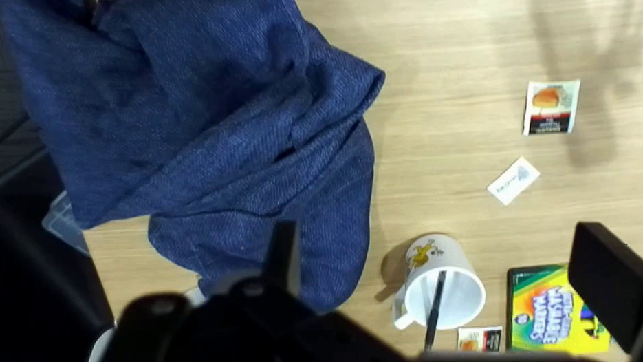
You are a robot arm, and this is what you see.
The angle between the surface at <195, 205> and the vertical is 63°.
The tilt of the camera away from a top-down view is 29°.
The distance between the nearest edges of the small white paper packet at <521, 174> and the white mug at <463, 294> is 6.9 cm.
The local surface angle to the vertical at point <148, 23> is 70°.
